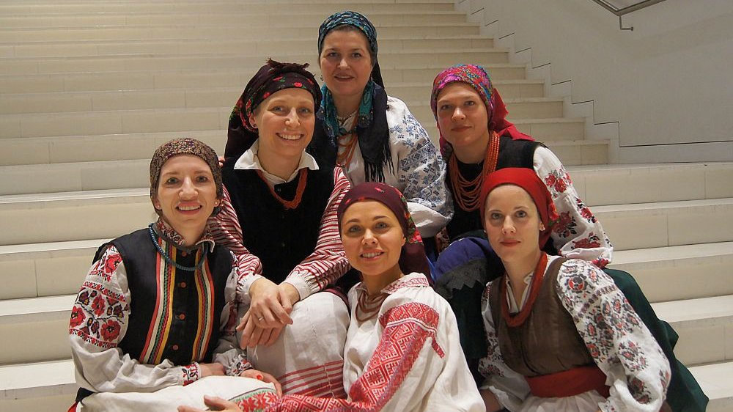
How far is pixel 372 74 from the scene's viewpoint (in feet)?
8.25

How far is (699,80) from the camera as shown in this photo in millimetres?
3523

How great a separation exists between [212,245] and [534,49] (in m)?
4.36

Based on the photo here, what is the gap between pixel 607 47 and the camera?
4.35m

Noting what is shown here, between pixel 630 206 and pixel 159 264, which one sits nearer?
pixel 159 264

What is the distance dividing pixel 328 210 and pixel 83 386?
0.85 metres

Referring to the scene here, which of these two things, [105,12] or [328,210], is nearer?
[328,210]

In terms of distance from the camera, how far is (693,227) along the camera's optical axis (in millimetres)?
2896

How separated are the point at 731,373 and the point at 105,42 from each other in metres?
4.92

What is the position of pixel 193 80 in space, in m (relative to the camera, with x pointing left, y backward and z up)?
(1.29, -4.59, 0.93)

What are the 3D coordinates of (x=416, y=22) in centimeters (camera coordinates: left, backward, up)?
(-50, -620, 185)

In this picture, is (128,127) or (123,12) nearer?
(128,127)

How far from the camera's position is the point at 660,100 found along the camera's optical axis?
384 cm

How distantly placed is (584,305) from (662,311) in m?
1.00

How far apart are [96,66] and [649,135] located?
13.0 ft

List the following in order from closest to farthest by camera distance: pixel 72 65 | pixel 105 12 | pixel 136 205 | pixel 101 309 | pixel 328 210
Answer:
pixel 101 309
pixel 328 210
pixel 136 205
pixel 72 65
pixel 105 12

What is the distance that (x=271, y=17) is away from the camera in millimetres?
5926

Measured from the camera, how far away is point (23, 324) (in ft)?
6.98

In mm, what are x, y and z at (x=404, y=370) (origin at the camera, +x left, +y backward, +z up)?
(-90, -1469, -392)

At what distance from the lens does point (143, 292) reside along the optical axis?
5.31 ft

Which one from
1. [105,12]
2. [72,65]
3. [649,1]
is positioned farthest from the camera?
[105,12]

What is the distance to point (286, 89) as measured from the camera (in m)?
1.92

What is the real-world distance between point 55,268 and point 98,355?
1070 millimetres
